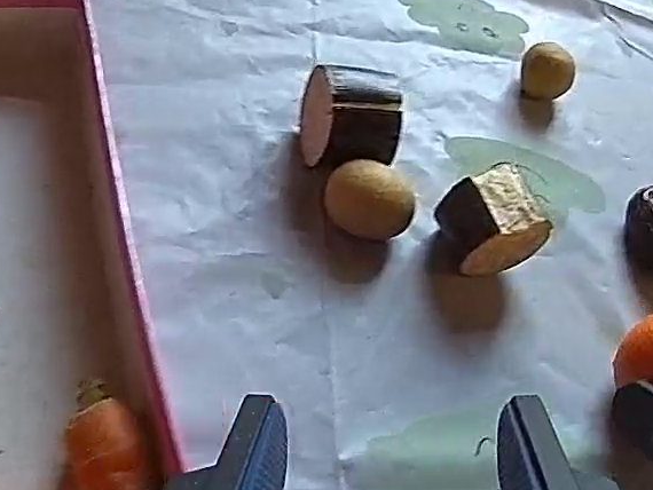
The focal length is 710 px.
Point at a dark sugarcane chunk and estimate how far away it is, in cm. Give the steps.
Location: (351, 117)
Opposite edges: (348, 160), (354, 66)
Size in the image = sqrt((354 - 348)^2 + (160 - 66)^2) = 94 px
Real size: about 3.1 cm
Distance from the camera = focal length * real size / size in the image = 710 * 3.1 / 94 = 23.4 cm
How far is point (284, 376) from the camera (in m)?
0.191
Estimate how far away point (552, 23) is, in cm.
35.0
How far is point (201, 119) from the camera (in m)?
0.235
